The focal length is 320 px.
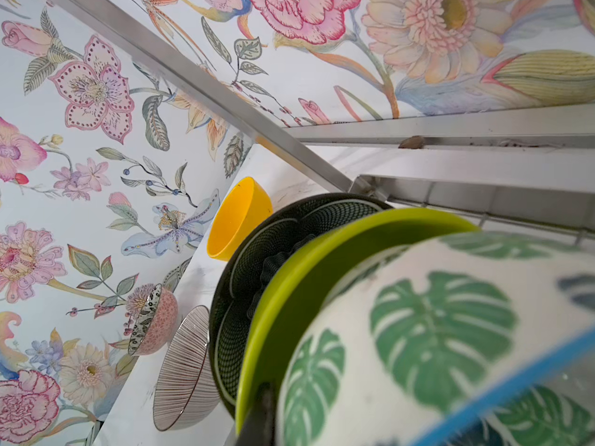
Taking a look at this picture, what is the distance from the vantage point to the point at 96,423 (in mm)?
739

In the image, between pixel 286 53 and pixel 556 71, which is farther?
pixel 286 53

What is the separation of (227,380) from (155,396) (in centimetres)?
27.3

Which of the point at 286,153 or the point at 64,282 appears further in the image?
the point at 64,282

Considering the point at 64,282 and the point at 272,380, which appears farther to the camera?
the point at 64,282

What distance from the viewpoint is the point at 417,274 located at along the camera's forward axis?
0.065m

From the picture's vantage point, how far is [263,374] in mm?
91

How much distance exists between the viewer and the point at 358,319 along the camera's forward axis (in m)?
0.064

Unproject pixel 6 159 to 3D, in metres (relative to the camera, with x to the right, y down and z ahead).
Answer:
(-0.537, -0.110, 0.567)

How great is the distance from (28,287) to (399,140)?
29.21 inches

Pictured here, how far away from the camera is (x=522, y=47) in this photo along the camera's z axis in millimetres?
202

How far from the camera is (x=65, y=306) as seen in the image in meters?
0.659

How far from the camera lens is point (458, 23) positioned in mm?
214

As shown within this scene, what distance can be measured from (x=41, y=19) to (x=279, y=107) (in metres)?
0.450

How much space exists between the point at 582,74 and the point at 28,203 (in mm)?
801

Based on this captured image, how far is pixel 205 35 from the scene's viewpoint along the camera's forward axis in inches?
18.09

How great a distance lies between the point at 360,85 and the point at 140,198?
1.758 ft

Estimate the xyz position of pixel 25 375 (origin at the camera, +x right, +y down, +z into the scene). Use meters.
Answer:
(-0.576, 0.302, 0.655)

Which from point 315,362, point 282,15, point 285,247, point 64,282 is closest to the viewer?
point 315,362

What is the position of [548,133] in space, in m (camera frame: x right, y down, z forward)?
(0.166, -0.055, 0.213)

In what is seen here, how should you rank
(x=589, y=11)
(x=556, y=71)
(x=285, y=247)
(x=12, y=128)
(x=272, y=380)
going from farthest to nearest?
(x=12, y=128), (x=556, y=71), (x=589, y=11), (x=285, y=247), (x=272, y=380)

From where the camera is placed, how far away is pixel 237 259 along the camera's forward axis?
0.131 metres

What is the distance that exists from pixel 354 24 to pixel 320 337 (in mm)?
276
